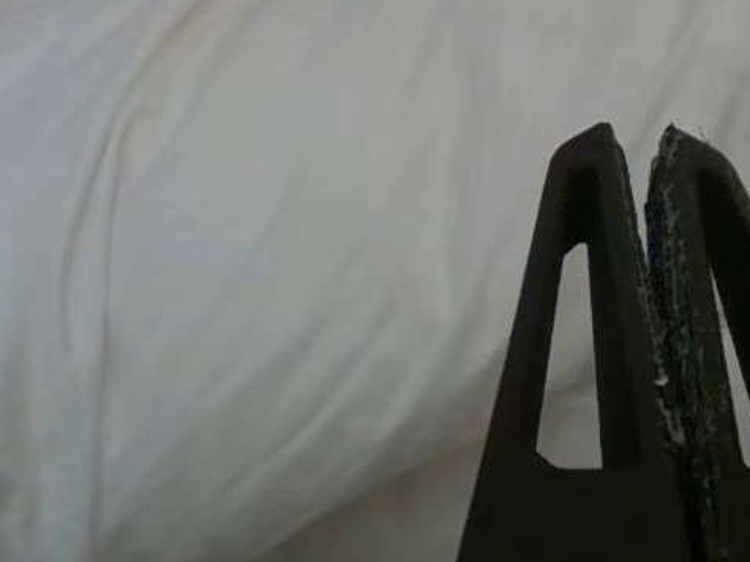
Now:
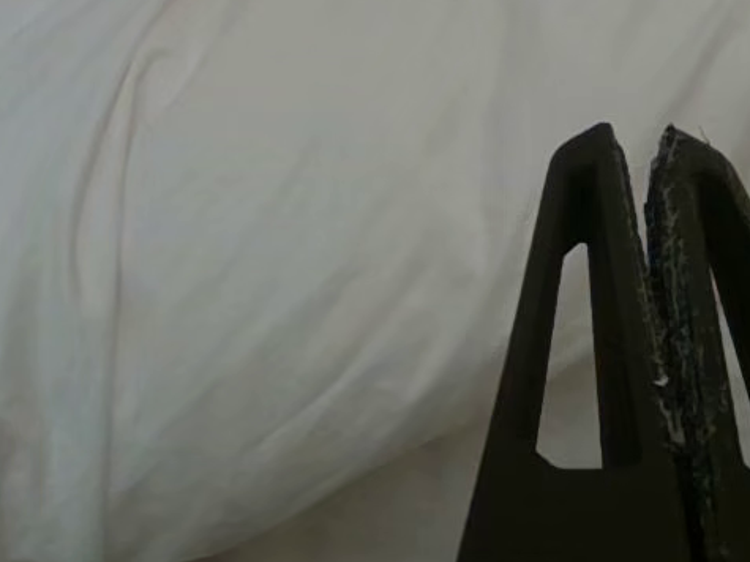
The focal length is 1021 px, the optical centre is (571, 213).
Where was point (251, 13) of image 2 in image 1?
[227, 73]
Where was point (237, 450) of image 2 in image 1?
[218, 488]
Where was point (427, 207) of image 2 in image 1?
[396, 257]
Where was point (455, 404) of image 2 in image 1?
[424, 440]
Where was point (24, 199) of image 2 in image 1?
[15, 255]
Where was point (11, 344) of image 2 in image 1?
[4, 393]
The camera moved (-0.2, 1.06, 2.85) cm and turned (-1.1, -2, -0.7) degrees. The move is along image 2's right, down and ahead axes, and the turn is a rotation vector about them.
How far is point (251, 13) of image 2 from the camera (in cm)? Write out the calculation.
In image 1: (227, 73)
Lens distortion: small
Corrected for the turn = (227, 73) rotated by (1.1, 2, 0.7) degrees = (267, 51)
Shift in y = 51 − 13 = 38 px
Pixels from centre = 51 − 213 = -162 px
Depth = (focal length × move down − pixels from centre × move ahead) / shift = (1021 × 1.06 − (-162) × 2.85) / 38 = (1082.26 − (-461.7)) / 38 = 1543.96 / 38 = 40.6 cm
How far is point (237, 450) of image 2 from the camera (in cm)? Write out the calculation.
In image 1: (218, 488)
Lens distortion: small
Corrected for the turn = (218, 488) rotated by (1.1, 2, 0.7) degrees = (256, 460)
Shift in x = 256 − 237 = 19 px
Pixels from centre = 256 − 571 = -315 px
Depth = (focal length × move right − pixels from centre × move ahead) / shift = (1021 × (-0.2) − (-315) × 2.85) / 19 = (-204.2 − (-897.75)) / 19 = 693.55 / 19 = 36.5 cm
